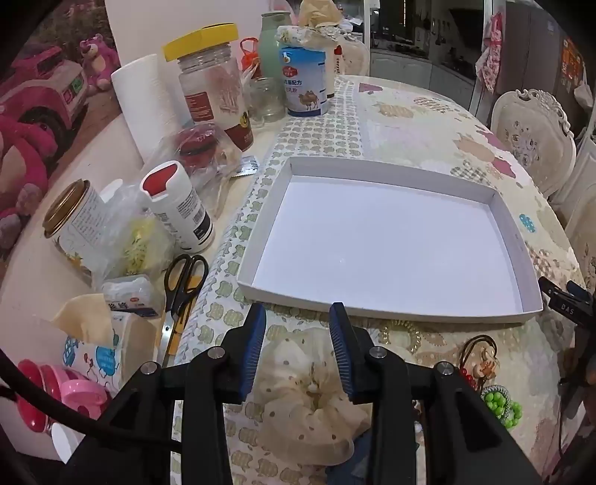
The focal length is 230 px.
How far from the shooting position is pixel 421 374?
0.223 ft

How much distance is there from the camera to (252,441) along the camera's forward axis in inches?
5.69

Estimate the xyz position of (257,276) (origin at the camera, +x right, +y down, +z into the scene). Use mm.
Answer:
(-42, 27, 234)

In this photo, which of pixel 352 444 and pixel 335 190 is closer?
pixel 352 444

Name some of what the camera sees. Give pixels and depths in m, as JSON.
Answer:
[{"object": "paper roll", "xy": [143, 93], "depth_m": 0.220}, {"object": "tray stand jars", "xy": [212, 86], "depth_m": 0.279}, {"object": "cream dotted scrunchie", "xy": [306, 392], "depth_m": 0.145}, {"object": "shallow white tray", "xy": [387, 170], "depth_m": 0.290}, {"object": "milk powder tin", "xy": [306, 82], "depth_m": 0.395}, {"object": "white bottle", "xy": [179, 205], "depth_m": 0.209}]

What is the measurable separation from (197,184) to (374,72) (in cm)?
323.2

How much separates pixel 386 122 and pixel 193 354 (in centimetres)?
55.2

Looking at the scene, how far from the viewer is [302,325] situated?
206 millimetres

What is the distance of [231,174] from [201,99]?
146 millimetres

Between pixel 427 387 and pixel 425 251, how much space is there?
0.671ft

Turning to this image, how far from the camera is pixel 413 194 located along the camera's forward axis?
0.288m

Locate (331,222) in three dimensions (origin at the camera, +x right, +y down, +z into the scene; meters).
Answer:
(0.040, -0.033, 0.269)

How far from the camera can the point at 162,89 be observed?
24.3 cm

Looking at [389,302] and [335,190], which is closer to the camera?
[389,302]

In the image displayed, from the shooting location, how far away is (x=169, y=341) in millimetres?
201

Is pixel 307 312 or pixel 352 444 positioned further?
pixel 307 312

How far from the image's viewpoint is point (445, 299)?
19.9cm

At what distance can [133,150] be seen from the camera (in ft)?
0.933
